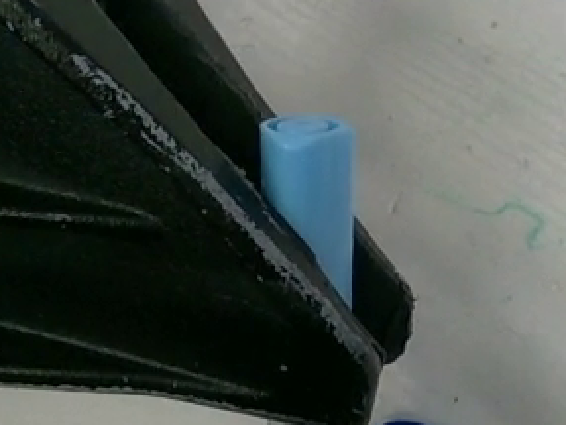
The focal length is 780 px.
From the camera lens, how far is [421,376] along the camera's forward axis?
0.728 ft

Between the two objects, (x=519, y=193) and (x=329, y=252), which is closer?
(x=329, y=252)

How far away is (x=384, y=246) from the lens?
22.7 centimetres

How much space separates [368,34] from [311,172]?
144mm

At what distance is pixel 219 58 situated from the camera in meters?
0.113

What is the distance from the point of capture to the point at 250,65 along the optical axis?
0.243 m

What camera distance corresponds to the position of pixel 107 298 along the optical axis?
0.328 feet

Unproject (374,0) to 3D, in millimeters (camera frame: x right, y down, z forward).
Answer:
(27, -60, 231)

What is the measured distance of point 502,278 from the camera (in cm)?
21.6

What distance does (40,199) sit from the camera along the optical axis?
97 mm

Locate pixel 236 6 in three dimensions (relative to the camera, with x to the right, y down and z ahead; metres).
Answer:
(-0.014, -0.062, 0.246)

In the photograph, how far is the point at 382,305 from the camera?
0.114m

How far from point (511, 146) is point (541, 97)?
0.015 m

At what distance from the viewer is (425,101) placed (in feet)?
0.739

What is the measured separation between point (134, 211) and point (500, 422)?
0.510ft

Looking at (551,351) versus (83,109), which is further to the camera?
(551,351)

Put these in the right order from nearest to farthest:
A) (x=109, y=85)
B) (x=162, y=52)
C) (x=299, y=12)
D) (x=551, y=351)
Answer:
(x=109, y=85), (x=162, y=52), (x=551, y=351), (x=299, y=12)

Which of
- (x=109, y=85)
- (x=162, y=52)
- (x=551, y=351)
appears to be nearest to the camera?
(x=109, y=85)

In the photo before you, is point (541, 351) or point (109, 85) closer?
point (109, 85)

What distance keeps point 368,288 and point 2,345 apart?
51 millimetres

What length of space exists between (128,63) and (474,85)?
14.7 centimetres

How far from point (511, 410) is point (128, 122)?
162 mm

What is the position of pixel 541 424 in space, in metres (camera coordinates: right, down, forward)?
(0.073, 0.059, 0.210)
